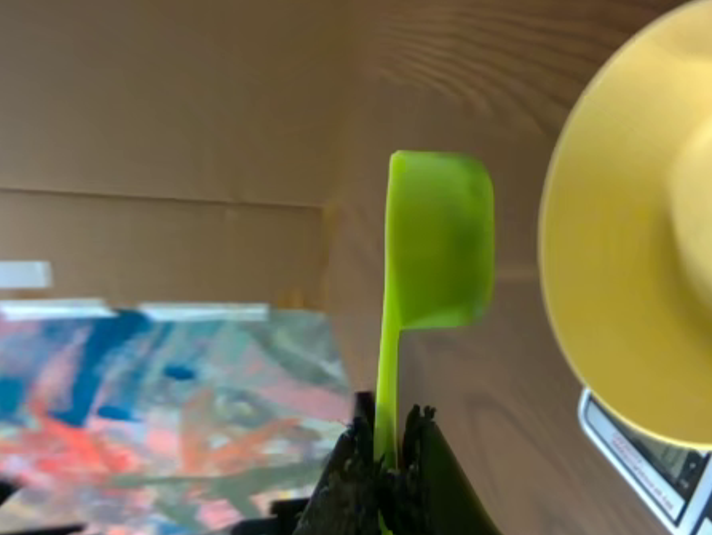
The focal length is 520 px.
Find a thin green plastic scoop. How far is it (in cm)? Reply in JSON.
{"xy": [438, 267], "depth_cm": 11.0}
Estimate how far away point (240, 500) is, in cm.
121.5
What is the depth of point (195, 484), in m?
1.163
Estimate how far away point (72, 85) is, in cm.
76.4
